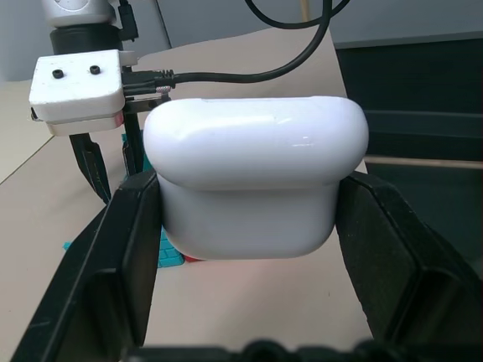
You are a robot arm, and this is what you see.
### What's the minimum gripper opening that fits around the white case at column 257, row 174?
Approx. 4.6 centimetres.

